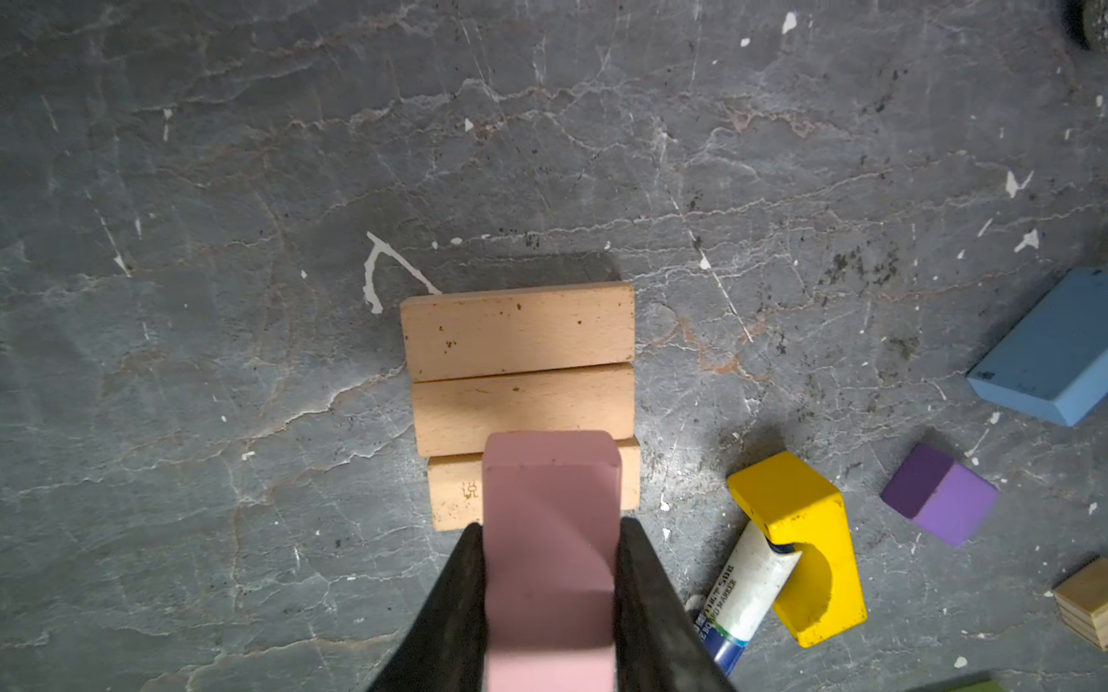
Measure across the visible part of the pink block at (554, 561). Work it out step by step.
Actual span: about 2.7 cm
Opposite edges: (485, 561), (614, 561)
Span in the image = 614 - 485 = 129 px
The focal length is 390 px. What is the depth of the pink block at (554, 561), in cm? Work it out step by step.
Depth = focal length * actual span / span in the image = 390 * 2.7 / 129 = 8.2 cm
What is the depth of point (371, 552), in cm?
15.1
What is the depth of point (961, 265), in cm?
15.6
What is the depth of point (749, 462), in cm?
16.3
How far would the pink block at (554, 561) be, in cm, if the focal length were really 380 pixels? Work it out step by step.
Depth = focal length * actual span / span in the image = 380 * 2.7 / 129 = 8.0 cm
